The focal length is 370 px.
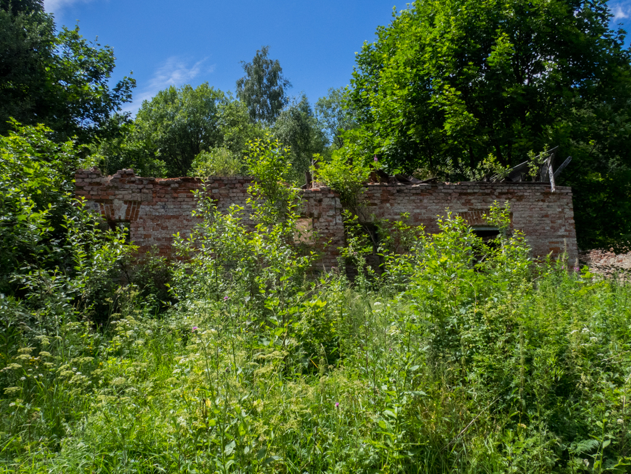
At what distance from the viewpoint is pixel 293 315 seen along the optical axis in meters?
3.99

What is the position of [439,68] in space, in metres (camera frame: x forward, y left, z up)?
(12.23, -4.12, 5.57)

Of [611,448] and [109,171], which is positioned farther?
[109,171]

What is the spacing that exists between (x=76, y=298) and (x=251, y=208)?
3558 mm

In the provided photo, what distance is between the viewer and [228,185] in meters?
7.97

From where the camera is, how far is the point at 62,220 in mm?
6569

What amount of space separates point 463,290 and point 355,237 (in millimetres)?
5129

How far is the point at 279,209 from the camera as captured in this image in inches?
267

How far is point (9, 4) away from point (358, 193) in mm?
16311

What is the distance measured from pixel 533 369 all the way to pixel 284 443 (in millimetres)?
1809

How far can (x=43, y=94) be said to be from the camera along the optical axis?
14.1 metres

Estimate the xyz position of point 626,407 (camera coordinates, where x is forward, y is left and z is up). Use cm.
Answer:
(208, -178, -97)

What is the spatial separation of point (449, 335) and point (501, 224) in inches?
244

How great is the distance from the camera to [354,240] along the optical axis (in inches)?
315

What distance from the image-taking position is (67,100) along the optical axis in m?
14.8

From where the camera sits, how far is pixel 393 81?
41.6 feet

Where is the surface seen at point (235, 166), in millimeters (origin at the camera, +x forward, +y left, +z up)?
(12608, 2699, 2381)

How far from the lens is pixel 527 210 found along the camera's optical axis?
9.37 meters

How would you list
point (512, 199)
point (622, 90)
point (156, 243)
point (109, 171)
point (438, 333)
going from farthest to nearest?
point (109, 171) > point (622, 90) > point (512, 199) > point (156, 243) > point (438, 333)

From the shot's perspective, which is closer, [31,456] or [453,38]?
[31,456]

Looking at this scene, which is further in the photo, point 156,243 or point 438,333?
point 156,243

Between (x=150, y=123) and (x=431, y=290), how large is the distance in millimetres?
26464

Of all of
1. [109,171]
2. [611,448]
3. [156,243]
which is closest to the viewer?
[611,448]
